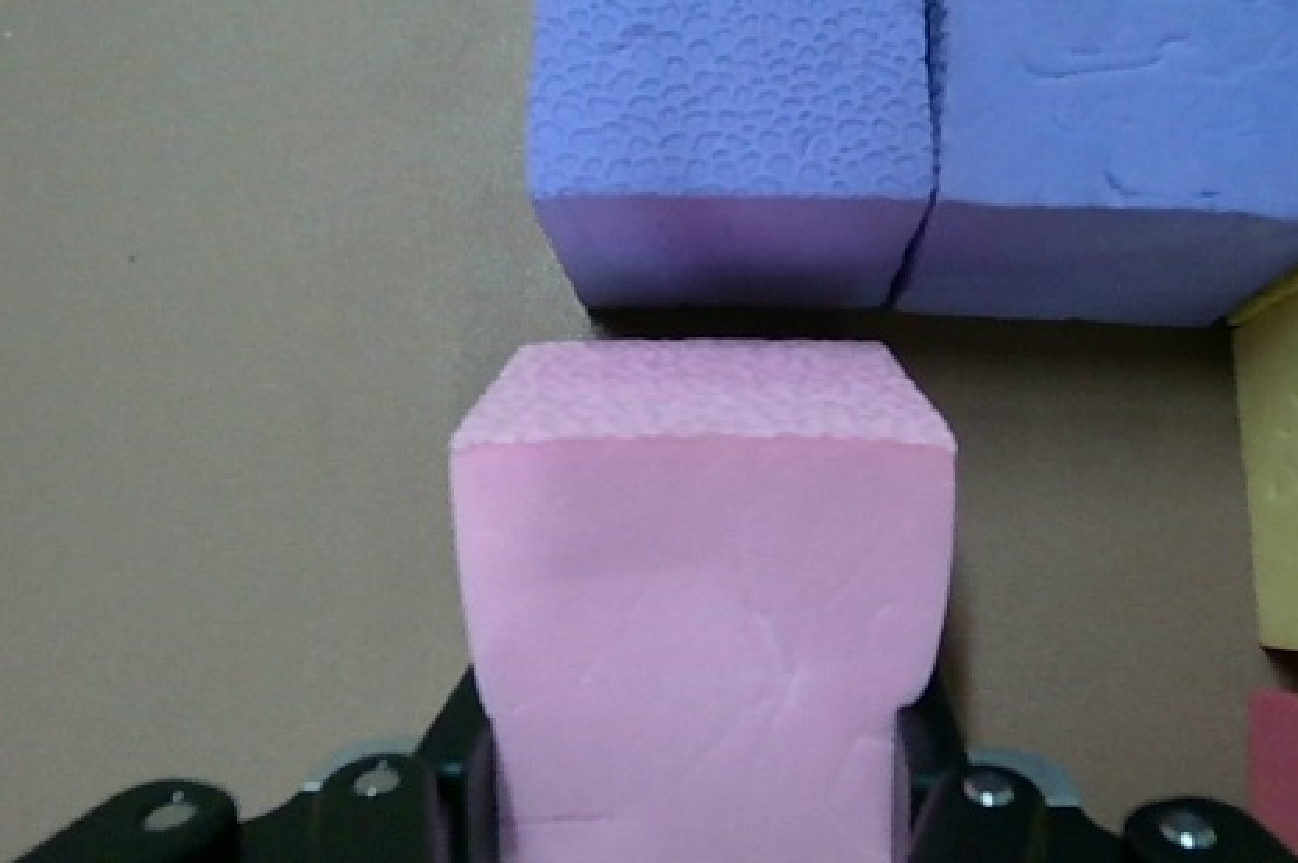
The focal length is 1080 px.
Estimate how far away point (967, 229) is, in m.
0.16
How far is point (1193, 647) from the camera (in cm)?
19.6
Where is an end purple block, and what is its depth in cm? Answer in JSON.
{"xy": [728, 98], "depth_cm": 15.7}
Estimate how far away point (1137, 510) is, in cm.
20.2
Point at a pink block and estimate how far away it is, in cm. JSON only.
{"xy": [708, 527], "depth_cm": 12.4}
